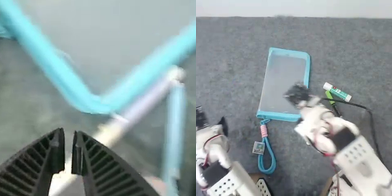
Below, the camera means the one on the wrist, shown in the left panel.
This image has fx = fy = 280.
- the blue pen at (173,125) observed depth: 0.22 m
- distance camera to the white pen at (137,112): 0.22 m
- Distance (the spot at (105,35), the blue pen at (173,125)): 0.09 m
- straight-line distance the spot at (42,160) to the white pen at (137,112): 0.12 m
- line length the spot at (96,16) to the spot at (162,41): 0.06 m
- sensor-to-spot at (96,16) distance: 0.23 m
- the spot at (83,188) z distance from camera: 0.21 m
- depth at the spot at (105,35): 0.23 m
